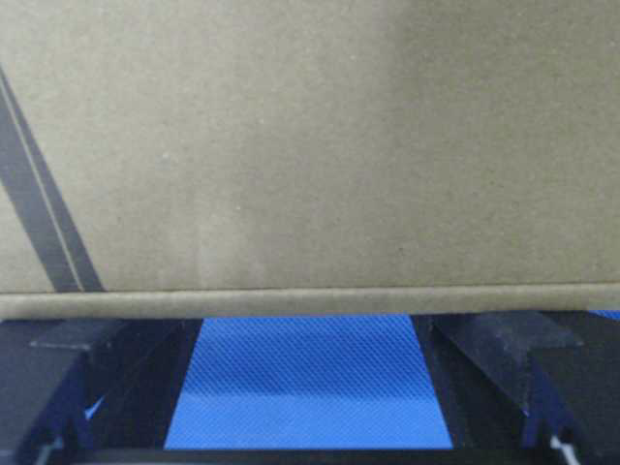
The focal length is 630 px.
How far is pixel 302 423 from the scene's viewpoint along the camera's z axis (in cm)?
20.5

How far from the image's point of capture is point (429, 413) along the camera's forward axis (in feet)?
0.68
